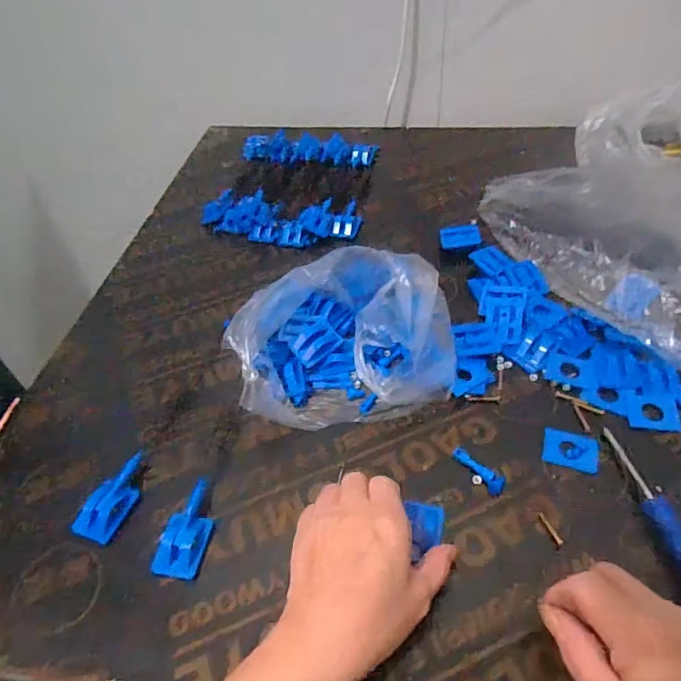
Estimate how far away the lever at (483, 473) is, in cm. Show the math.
Edge pixels: (456, 448), (501, 493)
Actual size ≈ 5.1 cm
Size in pixels = √((501 − 456)² + (493 − 448)²) = 64 px
Focal length ≈ 520 px
Depth = focal length × actual size ÷ size in pixels = 520 × 5.1 ÷ 64 = 41.4 cm
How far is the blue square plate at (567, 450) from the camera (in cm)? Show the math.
Edge pixels: (542, 445), (599, 457)
Actual size ≈ 4.7 cm
Size in pixels = √((599 − 542)² + (457 − 445)²) = 58 px
Depth = focal length × actual size ÷ size in pixels = 520 × 4.7 ÷ 58 = 42.1 cm
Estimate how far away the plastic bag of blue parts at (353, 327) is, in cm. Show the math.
Edge pixels: (223, 337), (453, 337)
Actual size ≈ 21.4 cm
Size in pixels = 453 − 223 = 230 px
Depth = focal length × actual size ÷ size in pixels = 520 × 21.4 ÷ 230 = 48.4 cm
